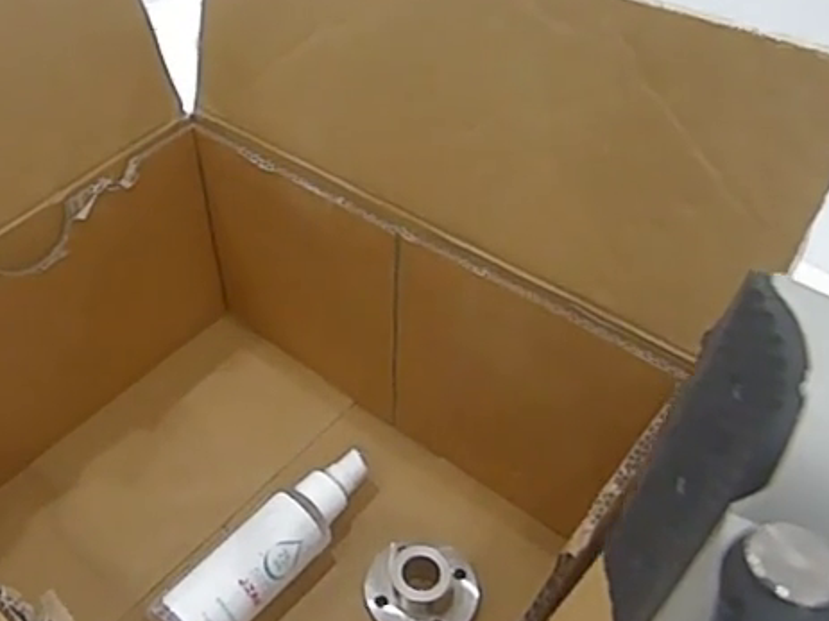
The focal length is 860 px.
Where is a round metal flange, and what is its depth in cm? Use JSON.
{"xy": [421, 591], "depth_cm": 43.4}
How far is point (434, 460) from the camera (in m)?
0.491
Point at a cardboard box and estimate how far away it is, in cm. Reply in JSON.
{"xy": [453, 210], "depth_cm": 39.0}
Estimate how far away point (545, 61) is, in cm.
33.4
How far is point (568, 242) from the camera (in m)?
0.351
